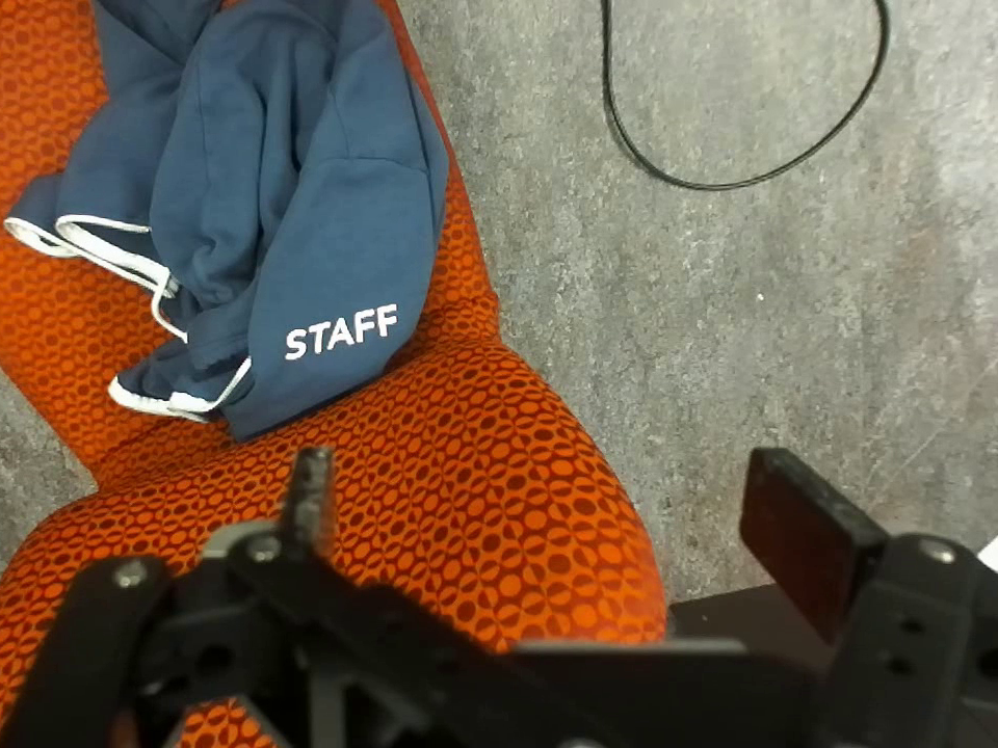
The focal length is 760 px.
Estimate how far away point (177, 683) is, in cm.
11.3
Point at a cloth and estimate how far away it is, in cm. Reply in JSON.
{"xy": [248, 185], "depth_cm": 63.0}
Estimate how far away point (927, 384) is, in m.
1.362
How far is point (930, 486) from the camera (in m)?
1.442
